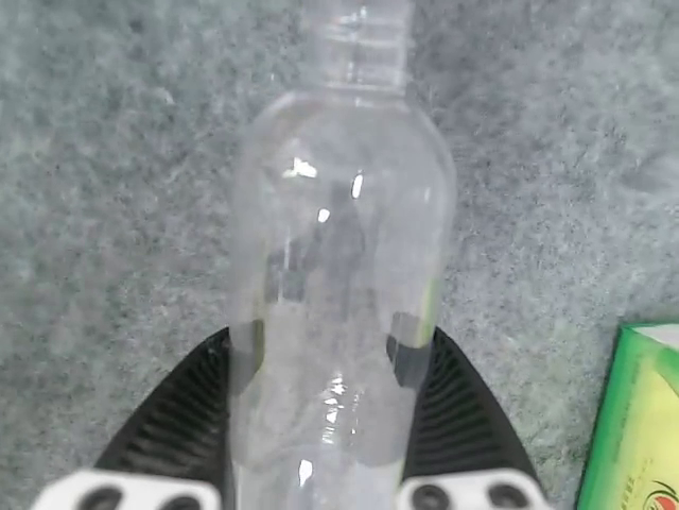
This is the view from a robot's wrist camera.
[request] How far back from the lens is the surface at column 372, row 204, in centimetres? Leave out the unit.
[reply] 15.3
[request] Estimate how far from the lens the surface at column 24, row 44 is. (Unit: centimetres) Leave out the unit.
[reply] 13.3
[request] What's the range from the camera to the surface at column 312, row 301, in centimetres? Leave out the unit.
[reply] 15.3
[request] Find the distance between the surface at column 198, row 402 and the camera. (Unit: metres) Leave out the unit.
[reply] 0.099
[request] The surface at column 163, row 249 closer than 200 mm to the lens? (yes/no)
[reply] yes
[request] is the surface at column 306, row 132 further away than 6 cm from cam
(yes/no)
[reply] yes
